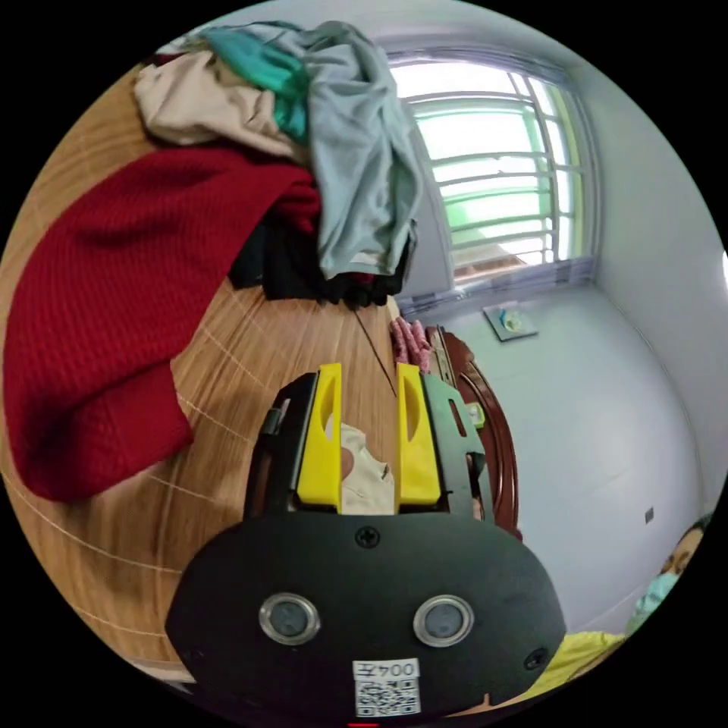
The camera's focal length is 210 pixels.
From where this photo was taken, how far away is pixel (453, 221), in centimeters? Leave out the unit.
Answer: 185.0
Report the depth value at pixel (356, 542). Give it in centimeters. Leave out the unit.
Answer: 4.4
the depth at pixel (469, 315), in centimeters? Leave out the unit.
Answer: 221.3
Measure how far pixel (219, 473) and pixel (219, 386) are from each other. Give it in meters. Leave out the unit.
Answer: 0.079
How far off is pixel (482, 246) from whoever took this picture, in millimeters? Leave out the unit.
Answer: 2027
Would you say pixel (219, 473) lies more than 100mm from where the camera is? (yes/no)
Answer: yes
